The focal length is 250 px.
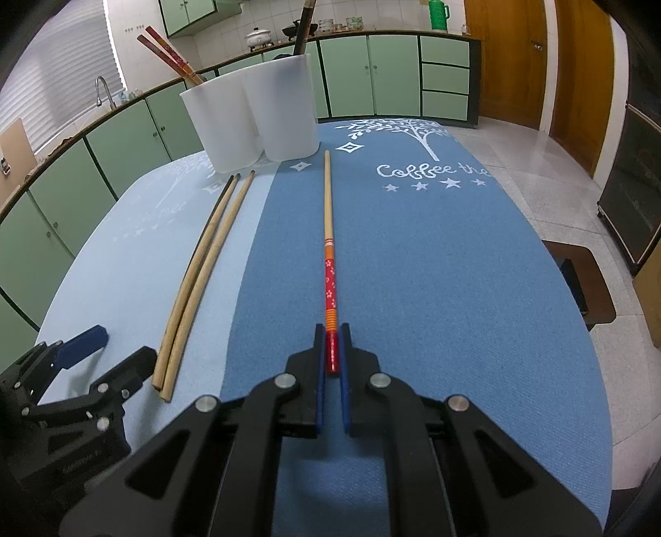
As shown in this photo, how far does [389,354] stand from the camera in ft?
0.390

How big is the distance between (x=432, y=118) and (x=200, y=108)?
1.981 metres

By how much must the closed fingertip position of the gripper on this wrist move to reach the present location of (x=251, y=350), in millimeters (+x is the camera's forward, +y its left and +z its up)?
(1, 45, -7)

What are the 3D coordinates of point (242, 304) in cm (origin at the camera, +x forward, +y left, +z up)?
(15.2, 5.6, -2.1)

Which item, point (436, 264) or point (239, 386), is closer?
point (239, 386)

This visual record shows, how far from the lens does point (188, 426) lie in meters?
0.054

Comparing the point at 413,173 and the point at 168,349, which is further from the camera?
the point at 413,173

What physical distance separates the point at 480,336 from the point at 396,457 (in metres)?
0.093

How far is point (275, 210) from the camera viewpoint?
8.34 inches

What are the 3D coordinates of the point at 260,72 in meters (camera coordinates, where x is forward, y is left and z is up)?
(0.189, 0.071, 0.198)

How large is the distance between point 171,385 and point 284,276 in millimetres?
101

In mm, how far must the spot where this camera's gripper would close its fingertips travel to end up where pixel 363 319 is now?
19

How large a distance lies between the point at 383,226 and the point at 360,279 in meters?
0.050

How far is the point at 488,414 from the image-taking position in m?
0.089

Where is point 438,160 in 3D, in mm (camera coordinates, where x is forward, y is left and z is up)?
(235, -115, 118)

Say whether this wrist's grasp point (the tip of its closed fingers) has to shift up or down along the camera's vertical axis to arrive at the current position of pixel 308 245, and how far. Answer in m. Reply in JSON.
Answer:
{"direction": "up", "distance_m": 0.054}

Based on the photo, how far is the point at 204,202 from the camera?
0.248 m

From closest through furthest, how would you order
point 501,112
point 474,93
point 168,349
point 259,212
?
point 168,349 < point 259,212 < point 474,93 < point 501,112

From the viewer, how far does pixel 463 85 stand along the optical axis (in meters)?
1.317

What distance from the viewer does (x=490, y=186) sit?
0.646ft

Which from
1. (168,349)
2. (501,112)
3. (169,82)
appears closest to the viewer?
(168,349)

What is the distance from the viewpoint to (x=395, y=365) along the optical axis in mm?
115

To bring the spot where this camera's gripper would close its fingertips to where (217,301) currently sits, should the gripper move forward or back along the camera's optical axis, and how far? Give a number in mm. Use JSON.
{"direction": "forward", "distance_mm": 26}

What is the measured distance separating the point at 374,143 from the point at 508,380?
282mm

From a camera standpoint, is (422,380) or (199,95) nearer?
(422,380)

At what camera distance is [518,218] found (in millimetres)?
167

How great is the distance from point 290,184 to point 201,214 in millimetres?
97
